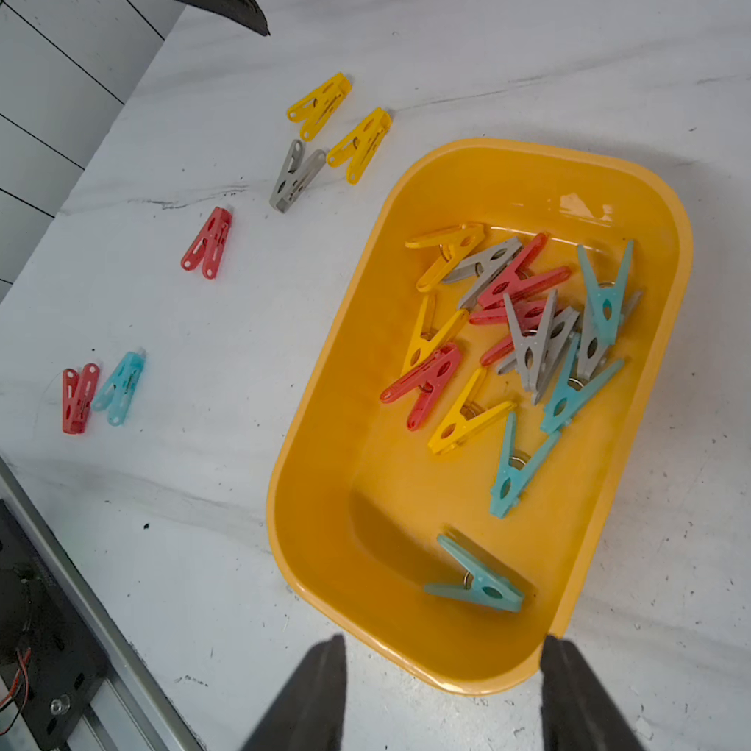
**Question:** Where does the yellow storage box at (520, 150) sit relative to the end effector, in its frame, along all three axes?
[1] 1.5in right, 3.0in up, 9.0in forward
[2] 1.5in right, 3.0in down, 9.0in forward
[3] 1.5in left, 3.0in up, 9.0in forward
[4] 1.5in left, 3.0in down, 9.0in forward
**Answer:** 1

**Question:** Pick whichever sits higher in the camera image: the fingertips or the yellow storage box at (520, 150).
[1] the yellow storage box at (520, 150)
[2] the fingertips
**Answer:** 1

